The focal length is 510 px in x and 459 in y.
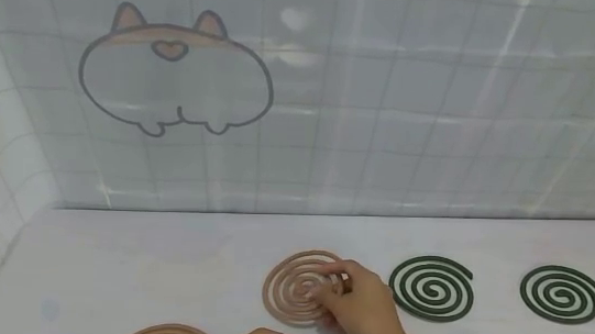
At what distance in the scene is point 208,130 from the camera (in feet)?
2.093

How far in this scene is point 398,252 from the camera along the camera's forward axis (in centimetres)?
68.0

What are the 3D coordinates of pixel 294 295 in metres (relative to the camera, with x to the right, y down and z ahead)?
(-0.004, 0.179, 0.625)

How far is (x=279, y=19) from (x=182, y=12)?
0.093 metres

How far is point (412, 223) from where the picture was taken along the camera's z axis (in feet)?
2.426

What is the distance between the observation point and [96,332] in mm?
590

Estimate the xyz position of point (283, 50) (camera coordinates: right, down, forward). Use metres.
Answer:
(-0.013, -0.133, 0.566)

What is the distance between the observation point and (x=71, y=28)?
555 mm

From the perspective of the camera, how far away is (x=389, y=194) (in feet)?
2.341

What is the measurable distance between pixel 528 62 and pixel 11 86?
1.868ft

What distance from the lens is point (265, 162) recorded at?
26.69 inches

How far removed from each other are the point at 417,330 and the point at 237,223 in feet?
0.999

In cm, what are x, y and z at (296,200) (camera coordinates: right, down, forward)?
(0.0, 5.4, 72.8)

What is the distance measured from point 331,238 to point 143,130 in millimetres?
291

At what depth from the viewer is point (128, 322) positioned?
1.968ft

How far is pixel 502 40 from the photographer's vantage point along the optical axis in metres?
0.541

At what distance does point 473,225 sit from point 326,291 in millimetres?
281

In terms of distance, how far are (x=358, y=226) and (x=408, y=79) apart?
252mm
